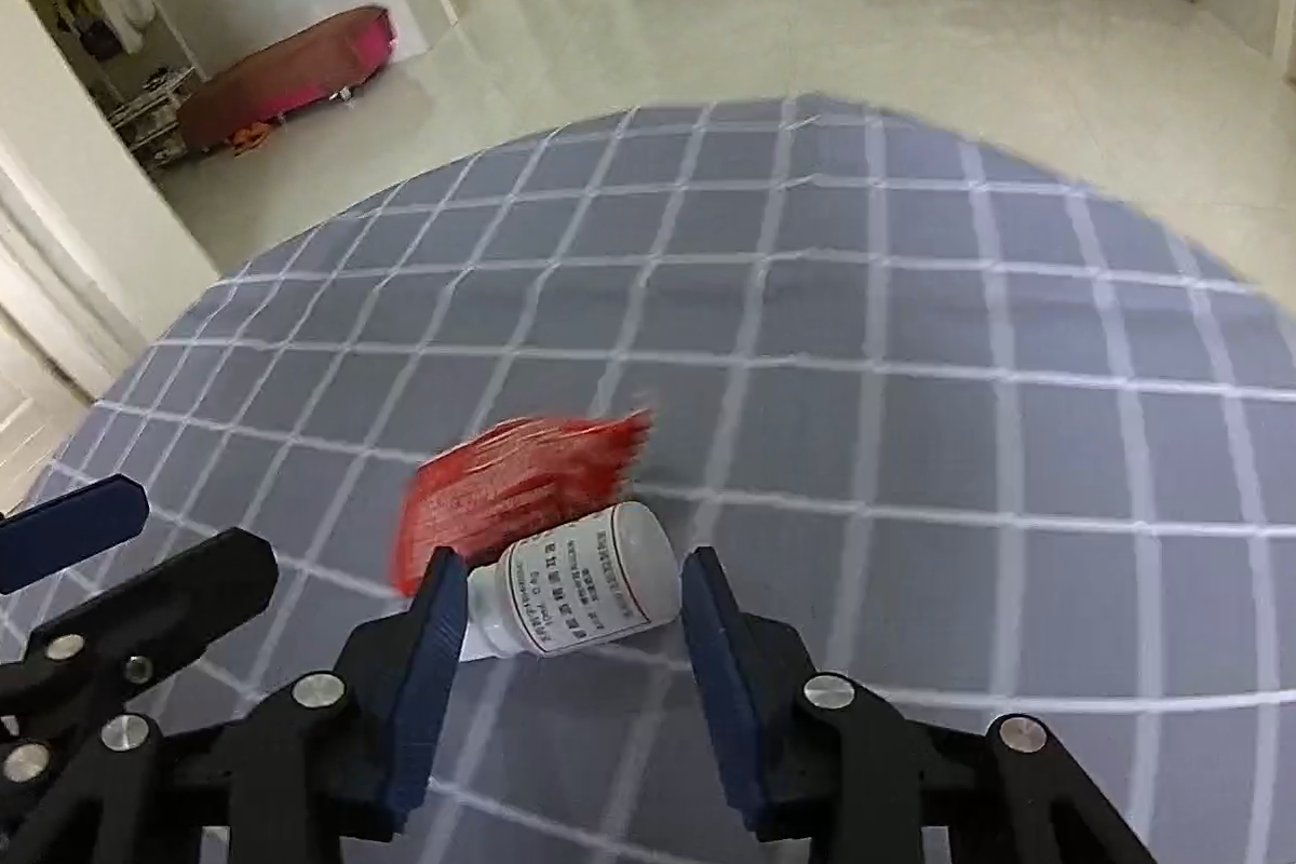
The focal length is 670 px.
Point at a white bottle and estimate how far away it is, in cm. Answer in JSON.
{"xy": [575, 580], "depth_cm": 10.9}
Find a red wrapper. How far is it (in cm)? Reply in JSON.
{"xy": [517, 481], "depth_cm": 13.6}
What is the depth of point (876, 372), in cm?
13.9
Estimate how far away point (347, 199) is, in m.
1.96
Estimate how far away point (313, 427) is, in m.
0.19
